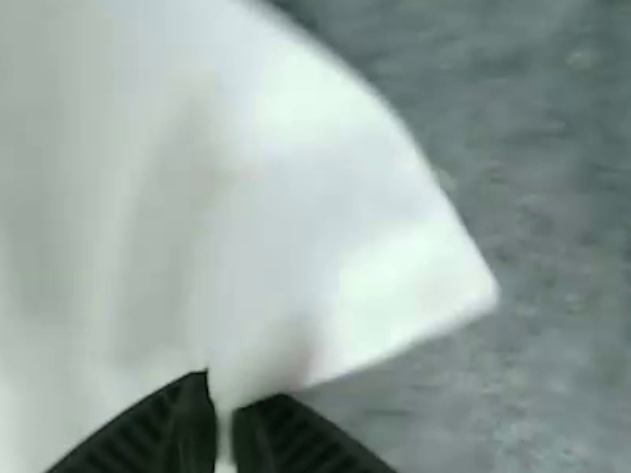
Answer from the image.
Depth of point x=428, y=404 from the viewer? Roughly 5.3 in
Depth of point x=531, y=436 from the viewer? Roughly 5.6 in
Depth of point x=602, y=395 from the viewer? Roughly 5.5 in
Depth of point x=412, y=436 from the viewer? Roughly 5.5 in
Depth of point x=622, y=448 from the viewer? Roughly 5.8 in
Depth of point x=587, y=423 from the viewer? Roughly 5.6 in
